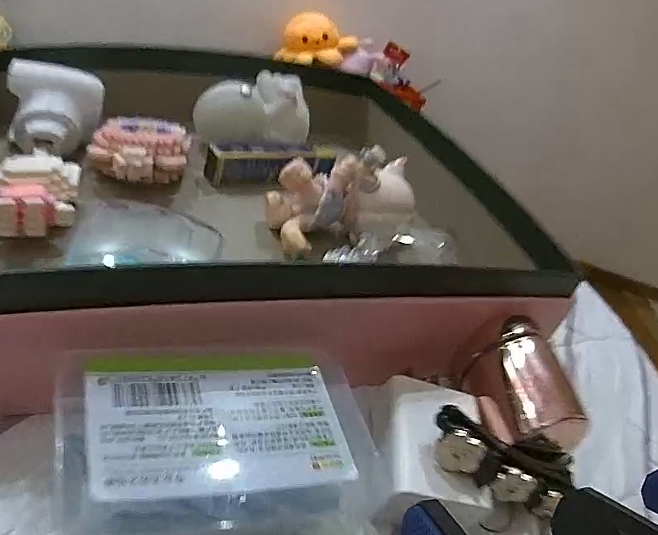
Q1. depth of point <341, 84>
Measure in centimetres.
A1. Around 36.7 centimetres.

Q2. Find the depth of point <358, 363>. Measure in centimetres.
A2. It's roughly 18.5 centimetres from the lens.

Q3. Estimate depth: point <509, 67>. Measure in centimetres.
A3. Depth: 151.1 centimetres.

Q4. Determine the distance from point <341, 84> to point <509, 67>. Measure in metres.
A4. Approximately 1.397 metres.

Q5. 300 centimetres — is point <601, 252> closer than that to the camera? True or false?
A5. true

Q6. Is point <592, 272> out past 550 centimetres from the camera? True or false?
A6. false

